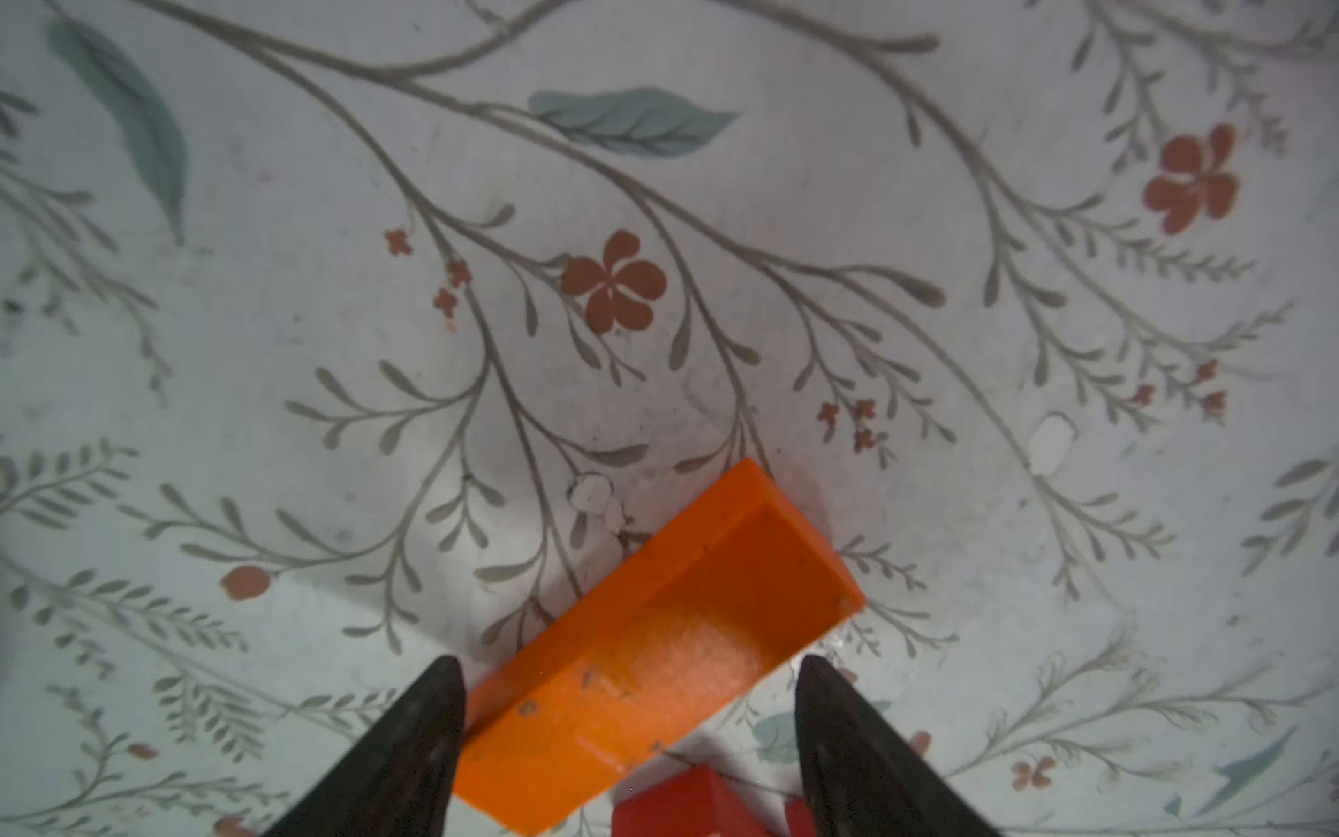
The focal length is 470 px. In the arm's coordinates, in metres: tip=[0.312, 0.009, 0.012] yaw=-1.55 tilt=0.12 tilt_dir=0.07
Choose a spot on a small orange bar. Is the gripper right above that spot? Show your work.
Small orange bar: pixel (736, 585)
Going straight down, the gripper lands at: (638, 679)
Offset right in the image ≈ 0.017 m
Offset up in the image ≈ 0.028 m
Image right, in the arm's axes = (cos(yaw), sin(yaw)) = (cos(-1.55), sin(-1.55)) = (0.021, -1.000)
Image up, in the arm's axes = (-sin(yaw), cos(yaw)) = (1.000, 0.021)
Move = offset right × image right + offset up × image up = 0.017 × (0.021, -1.000) + 0.028 × (1.000, 0.021) = (0.028, -0.016) m
New position = tip + move = (0.312, 0.009) + (0.028, -0.016) = (0.340, -0.007) m
Distance to move = √(0.028² + (-0.016)²) = 0.032 m
Lined up (within 0.02 m)? 0.032 ≥ 0.02, so no
